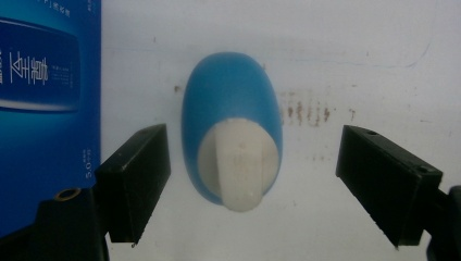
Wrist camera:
With respect to the blue bottle at column 231, row 115, is the box at column 50, row 29 on the right or the left as seen in the photo?
Answer: left
Seen from the camera, does the box at column 50, row 29 have to move closer or farther to get over to the blue bottle at column 231, row 115?
Answer: closer
To get the box at column 50, row 29 over to the white cap at column 237, row 151, would it have to go right or left in the image?
Answer: right
